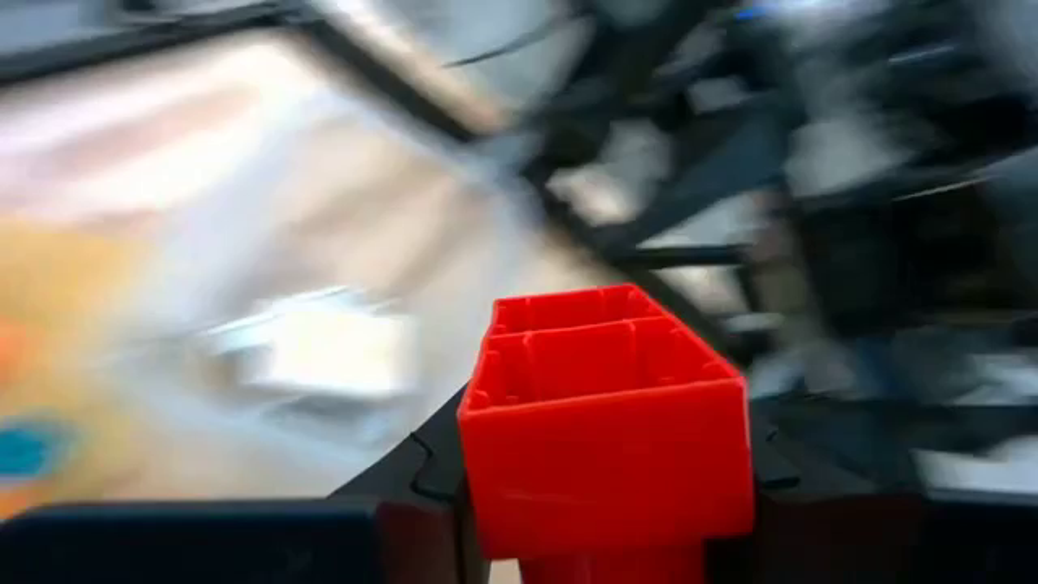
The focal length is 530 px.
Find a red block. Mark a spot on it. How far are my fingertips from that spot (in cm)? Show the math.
Where the fingertips would meet: at (572, 388), depth ~ 11.0 cm
Red block: at (604, 417), depth ~ 6.0 cm
Ahead = object depth - fingertip depth = 6.0 - 11.0 = -5.0 cm
Right of the fingertips ~ -0.1 cm
Down from the fingertips ~ -0.5 cm
Total distance = sqrt(ahead**2 + right**2 + down**2) = sqrt((-5.0)**2 + (-0.1)**2 + (-0.5)**2) = 5.0 cm
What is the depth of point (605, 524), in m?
0.062
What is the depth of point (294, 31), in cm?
64.7
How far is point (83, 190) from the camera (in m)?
0.397
